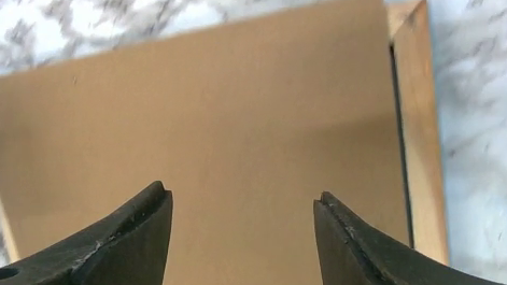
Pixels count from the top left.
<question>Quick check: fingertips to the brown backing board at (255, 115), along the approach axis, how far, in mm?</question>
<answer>~76 mm</answer>
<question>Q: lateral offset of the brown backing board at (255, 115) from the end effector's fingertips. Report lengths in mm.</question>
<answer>Right by 5 mm</answer>
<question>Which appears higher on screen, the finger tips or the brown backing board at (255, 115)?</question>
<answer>The brown backing board at (255, 115)</answer>
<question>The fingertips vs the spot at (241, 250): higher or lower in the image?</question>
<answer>Higher</answer>
